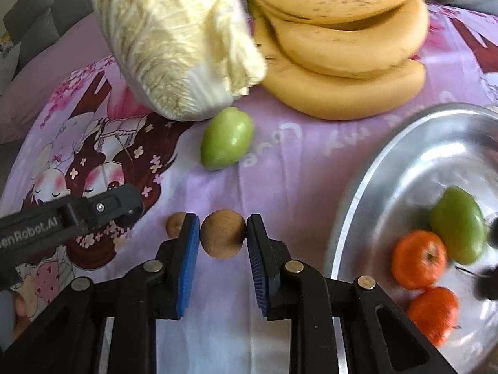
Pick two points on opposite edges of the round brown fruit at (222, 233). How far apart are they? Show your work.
Physical size ≈ 2.6 cm
Opposite edges: (222, 209), (222, 259)
Size in the image = 259 - 209 = 50 px
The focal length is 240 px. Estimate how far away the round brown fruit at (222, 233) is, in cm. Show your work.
Distance from the camera = focal length * physical size / size in the image = 240 * 2.6 / 50 = 12.5 cm
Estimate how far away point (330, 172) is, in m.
0.164
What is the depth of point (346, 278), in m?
0.114
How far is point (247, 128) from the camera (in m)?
0.184
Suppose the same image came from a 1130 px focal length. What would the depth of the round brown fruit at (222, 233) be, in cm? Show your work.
Distance from the camera = focal length * physical size / size in the image = 1130 * 2.6 / 50 = 58.8 cm
